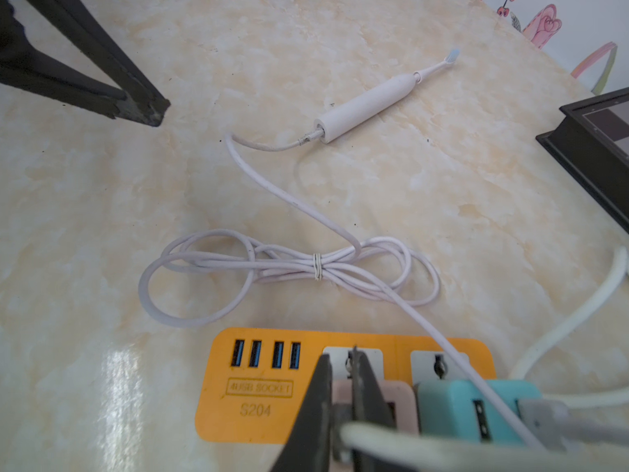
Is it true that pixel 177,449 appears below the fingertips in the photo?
yes

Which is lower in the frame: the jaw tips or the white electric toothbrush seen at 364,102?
the jaw tips

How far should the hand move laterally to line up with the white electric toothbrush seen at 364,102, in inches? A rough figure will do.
right 1

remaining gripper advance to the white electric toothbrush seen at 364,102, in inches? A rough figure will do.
9

